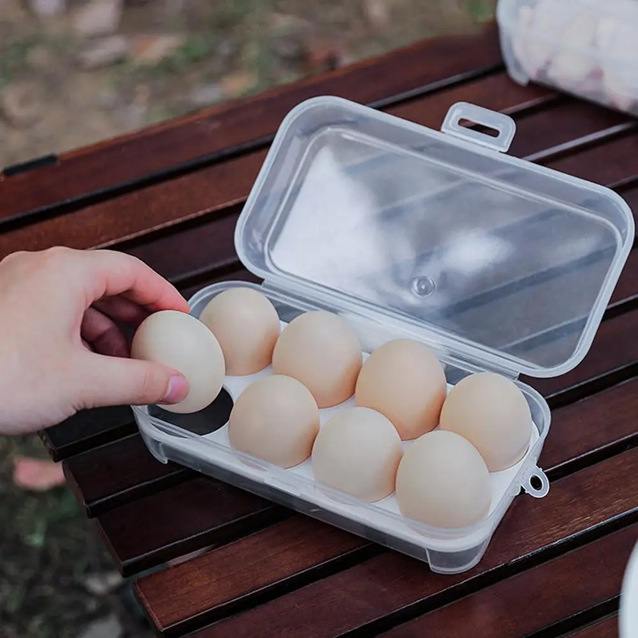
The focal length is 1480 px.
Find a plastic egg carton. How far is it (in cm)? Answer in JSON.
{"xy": [417, 283], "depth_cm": 75.6}
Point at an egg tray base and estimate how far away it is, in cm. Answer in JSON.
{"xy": [303, 484], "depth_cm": 67.3}
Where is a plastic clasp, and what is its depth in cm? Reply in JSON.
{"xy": [484, 120], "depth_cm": 76.5}
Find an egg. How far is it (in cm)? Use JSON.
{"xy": [183, 355], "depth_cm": 67.7}
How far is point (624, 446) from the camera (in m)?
0.717
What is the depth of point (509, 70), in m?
0.822
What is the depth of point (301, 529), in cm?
69.6
